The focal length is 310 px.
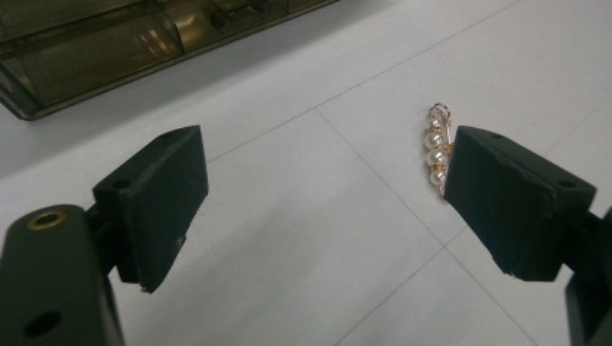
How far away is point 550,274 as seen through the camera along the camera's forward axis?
0.224 feet

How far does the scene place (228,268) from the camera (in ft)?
0.398

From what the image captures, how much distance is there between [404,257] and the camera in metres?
0.130

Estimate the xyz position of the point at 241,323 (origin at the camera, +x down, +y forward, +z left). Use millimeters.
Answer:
(54, 112, 23)

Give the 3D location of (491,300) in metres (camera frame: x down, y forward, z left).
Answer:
(0.051, 0.124, -0.074)

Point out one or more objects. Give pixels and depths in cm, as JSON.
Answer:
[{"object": "pearl clip", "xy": [438, 154], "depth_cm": 15.1}]

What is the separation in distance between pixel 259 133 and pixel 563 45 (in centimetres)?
22.0

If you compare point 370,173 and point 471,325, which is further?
point 370,173

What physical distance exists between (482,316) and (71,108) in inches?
8.07

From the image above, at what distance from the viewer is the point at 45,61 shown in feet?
0.436

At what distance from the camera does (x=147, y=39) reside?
15.4 centimetres

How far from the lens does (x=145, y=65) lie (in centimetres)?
16.3

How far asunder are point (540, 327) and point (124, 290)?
0.159 m

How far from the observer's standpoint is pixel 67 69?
14.0 cm

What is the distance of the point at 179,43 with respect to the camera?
6.52 inches

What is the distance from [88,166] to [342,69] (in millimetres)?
138

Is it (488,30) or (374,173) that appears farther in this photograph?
(488,30)
